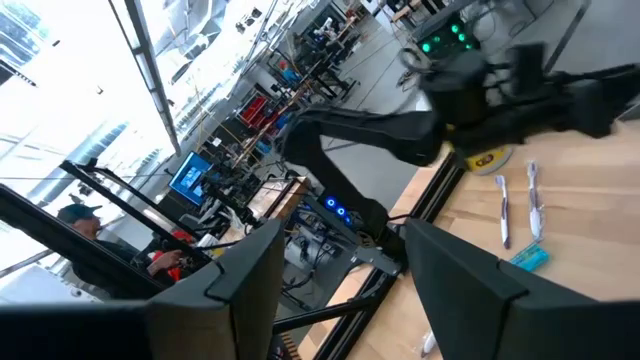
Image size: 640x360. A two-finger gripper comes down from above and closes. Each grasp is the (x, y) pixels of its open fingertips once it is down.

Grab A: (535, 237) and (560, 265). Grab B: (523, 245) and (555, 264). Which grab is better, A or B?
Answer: B

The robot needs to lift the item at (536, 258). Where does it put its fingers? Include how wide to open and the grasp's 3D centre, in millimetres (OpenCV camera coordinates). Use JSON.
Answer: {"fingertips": [[519, 270], [548, 246]], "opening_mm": 58, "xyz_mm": [342, 129, 510]}

